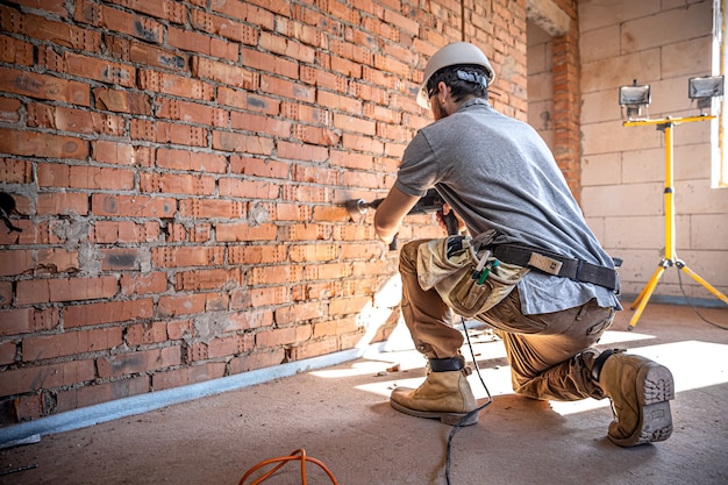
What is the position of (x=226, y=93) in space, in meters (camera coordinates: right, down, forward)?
(-0.59, -0.63, 2.02)

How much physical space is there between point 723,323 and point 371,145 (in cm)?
289

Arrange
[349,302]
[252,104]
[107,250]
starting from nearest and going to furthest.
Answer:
[107,250], [252,104], [349,302]

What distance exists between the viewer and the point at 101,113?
1.69 metres

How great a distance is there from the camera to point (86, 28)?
1644mm

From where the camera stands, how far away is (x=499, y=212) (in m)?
1.49

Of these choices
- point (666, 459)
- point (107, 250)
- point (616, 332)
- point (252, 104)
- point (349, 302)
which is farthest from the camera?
point (616, 332)

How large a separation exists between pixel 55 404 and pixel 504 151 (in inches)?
66.8

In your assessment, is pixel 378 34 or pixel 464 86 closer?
pixel 464 86

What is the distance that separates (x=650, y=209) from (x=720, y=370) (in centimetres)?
280

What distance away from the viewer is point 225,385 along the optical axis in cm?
201

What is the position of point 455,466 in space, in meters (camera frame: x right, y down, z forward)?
(0.26, 0.63, 1.33)

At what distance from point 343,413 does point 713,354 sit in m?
2.08

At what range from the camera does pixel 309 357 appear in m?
2.33

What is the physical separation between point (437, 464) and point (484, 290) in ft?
1.71

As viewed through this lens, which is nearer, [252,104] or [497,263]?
[497,263]

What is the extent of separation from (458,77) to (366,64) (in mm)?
1032

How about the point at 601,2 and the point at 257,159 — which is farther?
the point at 601,2

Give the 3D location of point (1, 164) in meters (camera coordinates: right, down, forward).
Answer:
(-1.14, -0.25, 1.49)

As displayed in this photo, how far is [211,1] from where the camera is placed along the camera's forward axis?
1.97 meters

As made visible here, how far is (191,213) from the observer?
1919mm

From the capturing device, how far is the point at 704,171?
433 cm

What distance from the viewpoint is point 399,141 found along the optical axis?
287 cm
